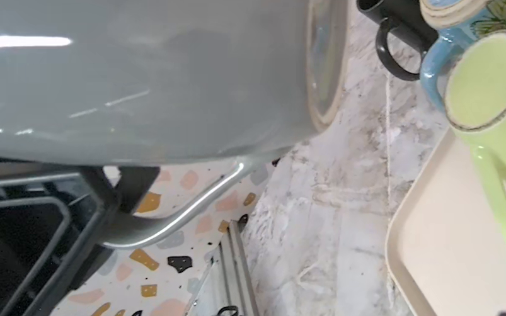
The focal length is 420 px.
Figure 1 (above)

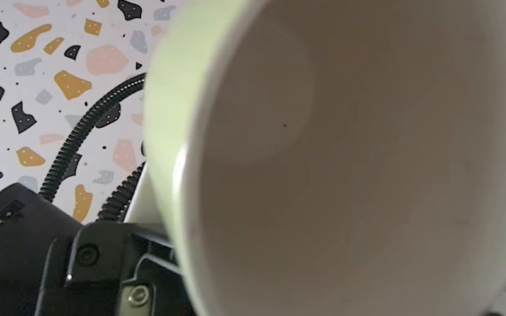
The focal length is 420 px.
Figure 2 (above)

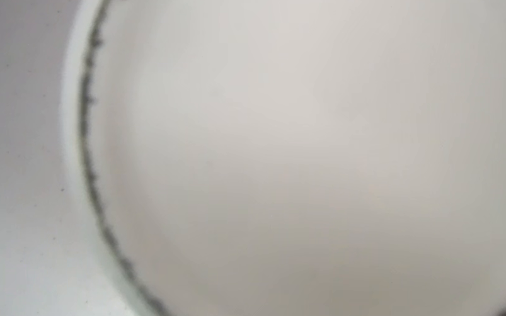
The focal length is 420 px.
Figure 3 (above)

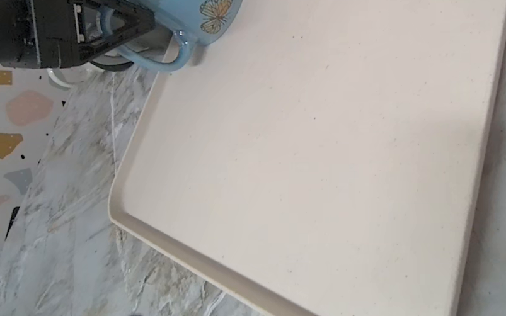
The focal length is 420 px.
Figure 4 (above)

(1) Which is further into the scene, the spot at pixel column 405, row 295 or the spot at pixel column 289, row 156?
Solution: The spot at pixel column 289, row 156.
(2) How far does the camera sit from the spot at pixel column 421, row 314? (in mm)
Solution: The depth is 194 mm.
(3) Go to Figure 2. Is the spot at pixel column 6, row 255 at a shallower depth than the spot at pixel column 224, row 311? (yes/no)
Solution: no
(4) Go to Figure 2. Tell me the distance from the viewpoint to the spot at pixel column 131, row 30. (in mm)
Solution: Around 805 mm.
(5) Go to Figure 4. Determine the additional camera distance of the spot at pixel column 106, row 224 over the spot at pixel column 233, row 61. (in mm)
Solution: Around 104 mm deeper.
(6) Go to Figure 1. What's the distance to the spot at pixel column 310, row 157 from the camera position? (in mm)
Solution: 606 mm, roughly.
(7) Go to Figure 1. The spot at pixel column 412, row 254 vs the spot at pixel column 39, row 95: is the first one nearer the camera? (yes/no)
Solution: no
